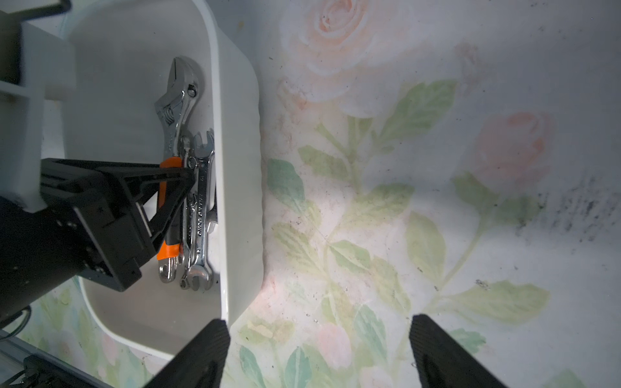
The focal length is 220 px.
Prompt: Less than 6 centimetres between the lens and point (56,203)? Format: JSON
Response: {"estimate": false}

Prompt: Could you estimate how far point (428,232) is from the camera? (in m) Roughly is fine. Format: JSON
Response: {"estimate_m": 0.16}

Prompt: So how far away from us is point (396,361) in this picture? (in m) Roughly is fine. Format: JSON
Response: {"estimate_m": 0.18}

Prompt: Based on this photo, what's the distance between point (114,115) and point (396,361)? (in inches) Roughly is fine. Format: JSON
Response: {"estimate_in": 12}

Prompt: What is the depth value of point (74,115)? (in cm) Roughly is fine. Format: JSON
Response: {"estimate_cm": 18}

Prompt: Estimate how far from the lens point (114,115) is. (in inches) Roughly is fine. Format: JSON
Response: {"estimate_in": 8}

